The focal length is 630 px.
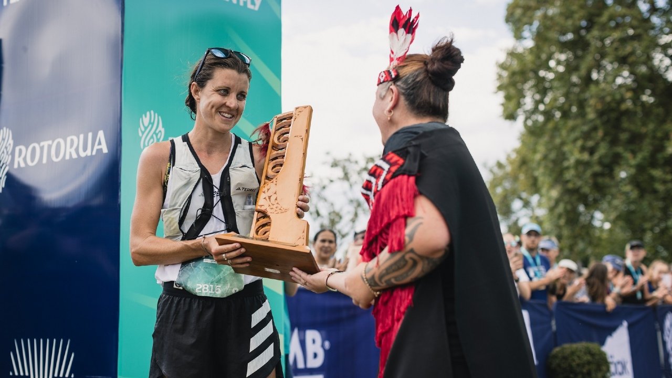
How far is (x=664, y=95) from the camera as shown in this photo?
17422 mm

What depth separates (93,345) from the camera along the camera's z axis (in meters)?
3.85

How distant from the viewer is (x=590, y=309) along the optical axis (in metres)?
9.34

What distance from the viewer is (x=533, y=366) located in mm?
2336

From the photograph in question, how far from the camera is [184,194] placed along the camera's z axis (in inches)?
115

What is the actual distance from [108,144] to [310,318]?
11.3 feet

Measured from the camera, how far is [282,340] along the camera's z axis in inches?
176

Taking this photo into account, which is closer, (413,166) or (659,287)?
(413,166)

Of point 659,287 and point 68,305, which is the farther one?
point 659,287

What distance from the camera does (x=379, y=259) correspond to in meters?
2.32

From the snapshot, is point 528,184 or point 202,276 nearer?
point 202,276

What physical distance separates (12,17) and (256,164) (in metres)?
2.91

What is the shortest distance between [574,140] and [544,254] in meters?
9.55

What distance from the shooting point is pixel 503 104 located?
2050 centimetres

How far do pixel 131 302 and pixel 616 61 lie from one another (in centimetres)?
1673

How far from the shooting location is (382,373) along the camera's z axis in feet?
7.75

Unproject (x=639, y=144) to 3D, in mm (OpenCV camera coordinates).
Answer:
(8418, -1244, 17469)

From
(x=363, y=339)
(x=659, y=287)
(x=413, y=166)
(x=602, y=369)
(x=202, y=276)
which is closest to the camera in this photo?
(x=413, y=166)

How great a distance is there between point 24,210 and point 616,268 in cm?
942

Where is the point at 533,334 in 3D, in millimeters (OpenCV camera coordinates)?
(2600, 1909, 8289)

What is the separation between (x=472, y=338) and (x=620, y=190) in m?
17.0

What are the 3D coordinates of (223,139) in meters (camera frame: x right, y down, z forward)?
(-0.56, -0.24, 3.12)

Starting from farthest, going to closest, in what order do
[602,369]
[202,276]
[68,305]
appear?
[602,369]
[68,305]
[202,276]
